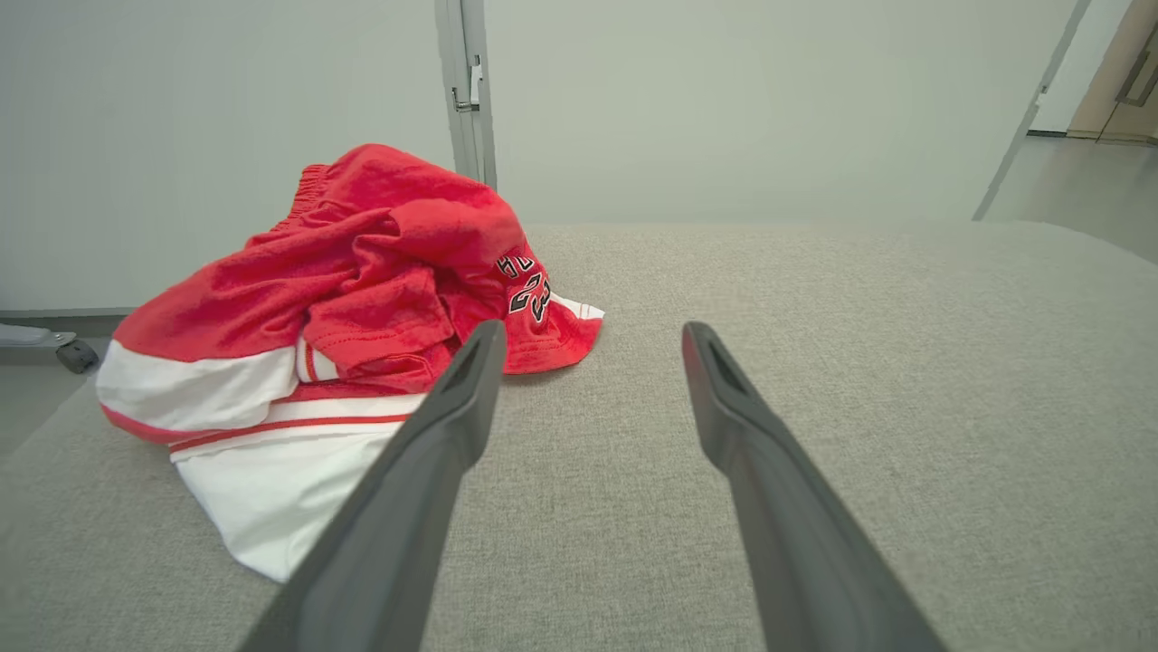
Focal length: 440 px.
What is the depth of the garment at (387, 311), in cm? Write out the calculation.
Physical size ≈ 20.1 cm
Edge pixels: (183, 481), (511, 208)
Size in the image = √((511 − 183)² + (481 − 208)²) = 427 px
Distance = focal length × physical size ÷ size in the image = 440 × 20.1 ÷ 427 = 20.7 cm
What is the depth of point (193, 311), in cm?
18.1
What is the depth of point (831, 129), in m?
0.708
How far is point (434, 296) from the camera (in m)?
0.234
